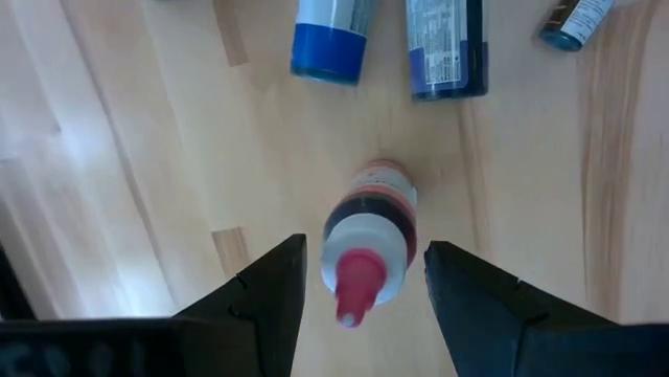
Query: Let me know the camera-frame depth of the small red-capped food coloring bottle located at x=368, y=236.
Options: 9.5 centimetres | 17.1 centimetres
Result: 9.5 centimetres
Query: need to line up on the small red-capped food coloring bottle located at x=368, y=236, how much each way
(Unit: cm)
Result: 0.1 centimetres to the left and 1.2 centimetres up.
